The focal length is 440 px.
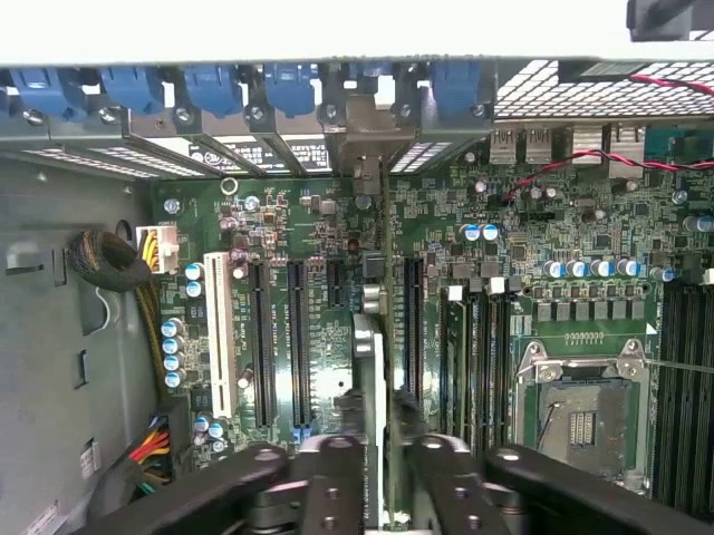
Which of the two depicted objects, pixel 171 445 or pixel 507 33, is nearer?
pixel 507 33

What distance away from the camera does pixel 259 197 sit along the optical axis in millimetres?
229

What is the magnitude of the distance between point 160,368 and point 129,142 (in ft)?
0.48

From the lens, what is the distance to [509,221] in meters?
0.23

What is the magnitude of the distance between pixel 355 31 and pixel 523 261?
7.28 inches

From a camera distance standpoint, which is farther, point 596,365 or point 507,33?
point 596,365

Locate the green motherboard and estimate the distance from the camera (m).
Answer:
(446, 223), 0.233 m

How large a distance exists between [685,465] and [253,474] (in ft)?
0.89

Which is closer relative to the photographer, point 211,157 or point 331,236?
point 211,157

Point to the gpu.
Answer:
(372, 368)

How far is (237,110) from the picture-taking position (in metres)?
0.12

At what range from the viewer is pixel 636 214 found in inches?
9.23

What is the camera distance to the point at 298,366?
0.781ft

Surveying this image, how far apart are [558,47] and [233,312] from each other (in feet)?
0.64

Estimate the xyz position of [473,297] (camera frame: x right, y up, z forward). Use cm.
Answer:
(6.0, -1.2, 22.4)

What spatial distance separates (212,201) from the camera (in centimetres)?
22.9

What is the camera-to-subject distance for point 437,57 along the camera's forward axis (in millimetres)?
82

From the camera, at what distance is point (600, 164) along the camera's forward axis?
20.6cm

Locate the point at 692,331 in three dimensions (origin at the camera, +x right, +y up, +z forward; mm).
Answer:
(186, -33, 241)
